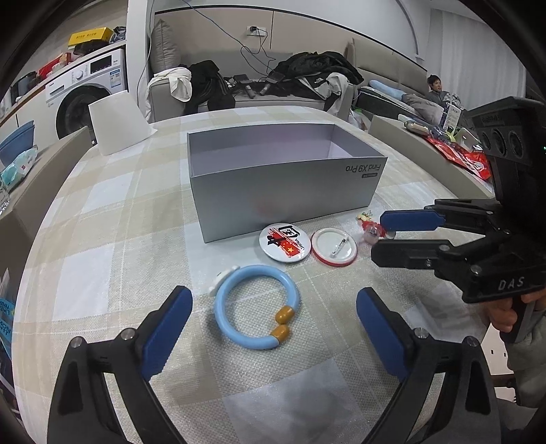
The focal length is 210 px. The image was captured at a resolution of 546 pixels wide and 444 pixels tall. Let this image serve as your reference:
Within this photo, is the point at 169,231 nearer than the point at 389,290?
No

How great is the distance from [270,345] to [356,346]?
2.25 inches

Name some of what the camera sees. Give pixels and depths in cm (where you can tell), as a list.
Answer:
- grey box (290, 202): 17.3 cm
- blue bracelet (256, 306)

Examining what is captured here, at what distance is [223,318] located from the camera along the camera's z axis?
0.382ft

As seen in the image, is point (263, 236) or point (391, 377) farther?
point (263, 236)

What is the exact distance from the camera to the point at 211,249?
0.166 m

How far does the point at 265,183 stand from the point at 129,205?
6.56 inches

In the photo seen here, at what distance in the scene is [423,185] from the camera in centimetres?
28.7

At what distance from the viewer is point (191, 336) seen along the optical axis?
11.4cm

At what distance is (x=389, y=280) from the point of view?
0.506ft

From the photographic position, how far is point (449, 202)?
14.5 centimetres

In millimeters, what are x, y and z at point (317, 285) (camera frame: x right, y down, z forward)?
(33, 38, 149)

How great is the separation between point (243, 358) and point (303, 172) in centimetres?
13.6

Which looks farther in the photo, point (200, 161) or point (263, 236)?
point (200, 161)

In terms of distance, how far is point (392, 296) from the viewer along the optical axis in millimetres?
143

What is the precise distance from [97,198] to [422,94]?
12.353ft

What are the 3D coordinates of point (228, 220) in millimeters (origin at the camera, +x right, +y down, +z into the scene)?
(-35, -10, 162)

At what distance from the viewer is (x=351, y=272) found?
0.523ft
